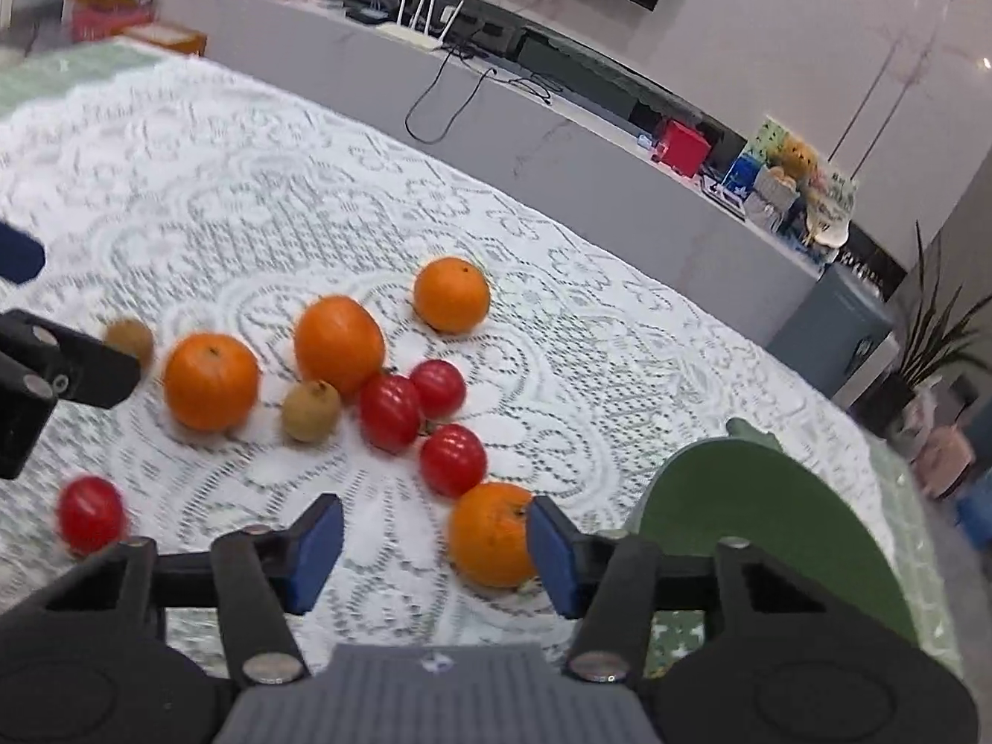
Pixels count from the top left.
I want a half-size crop that includes the grey bin at (841,319). Which half do I discard, left or right? left
In a right-to-left scan of the image, is the grey bin at (841,319) met before or after the midpoint? before
